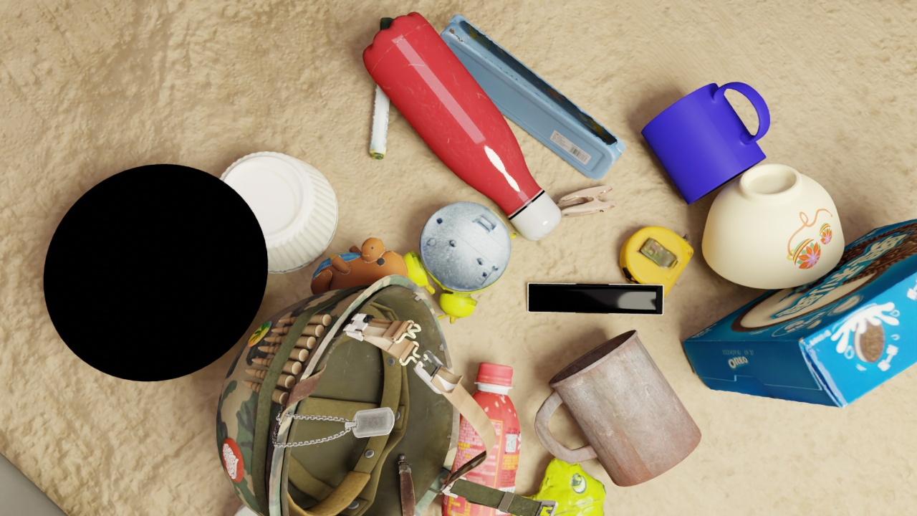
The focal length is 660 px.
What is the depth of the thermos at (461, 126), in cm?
61.7
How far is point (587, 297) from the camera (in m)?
0.606
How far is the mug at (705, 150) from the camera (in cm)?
60.7
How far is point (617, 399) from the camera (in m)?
0.522
